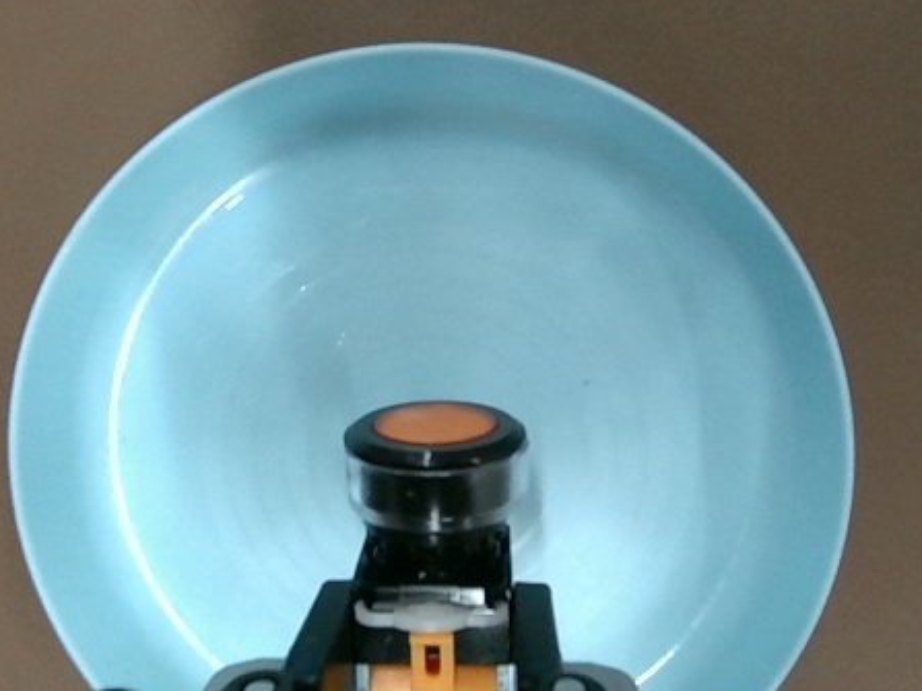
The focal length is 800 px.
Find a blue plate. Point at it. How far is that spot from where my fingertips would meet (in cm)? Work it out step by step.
Where the fingertips would meet: pixel (432, 655), depth ≈ 16.4 cm
Blue plate: pixel (382, 225), depth ≈ 17.8 cm
Forward = object depth − fingertip depth = 17.8 − 16.4 = 1.4 cm
Right of the fingertips ≈ -1.2 cm
Down from the fingertips ≈ -9.1 cm
Total distance = √(forward² + right² + down²) = √(1.4² + (-1.2)² + (-9.1)²) = 9.3 cm
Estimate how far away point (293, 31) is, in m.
0.179
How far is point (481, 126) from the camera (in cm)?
17.2
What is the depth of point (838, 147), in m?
0.181
